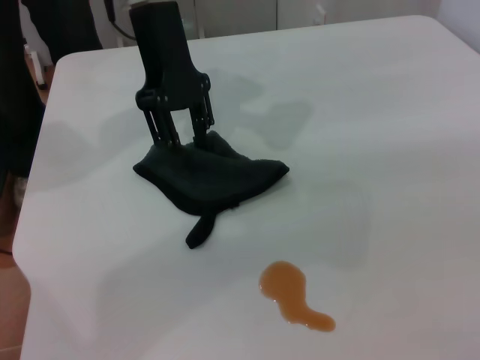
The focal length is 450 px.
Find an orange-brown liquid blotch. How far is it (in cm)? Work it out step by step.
Location: (294, 298)
Edge pixels: (267, 266), (324, 331)
Size in the image = √((324 − 267)² + (331 − 266)²) = 86 px
Physical size ≈ 7.1 cm
Depth = focal length × physical size ÷ size in the image = 450 × 7.1 ÷ 86 = 37.2 cm
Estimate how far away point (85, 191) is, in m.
0.467
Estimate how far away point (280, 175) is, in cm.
46.2
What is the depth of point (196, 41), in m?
0.693
